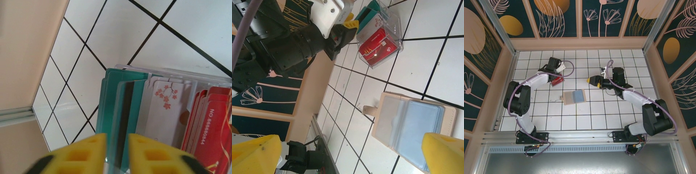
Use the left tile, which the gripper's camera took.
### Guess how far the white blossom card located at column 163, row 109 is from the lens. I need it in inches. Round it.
4 in.

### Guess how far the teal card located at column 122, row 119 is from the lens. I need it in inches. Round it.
5 in.

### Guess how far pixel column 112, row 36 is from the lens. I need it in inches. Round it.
9 in.

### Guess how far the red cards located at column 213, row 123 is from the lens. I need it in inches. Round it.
4 in.

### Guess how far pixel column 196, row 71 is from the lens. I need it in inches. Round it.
6 in.

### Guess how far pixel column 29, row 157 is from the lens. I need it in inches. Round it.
16 in.

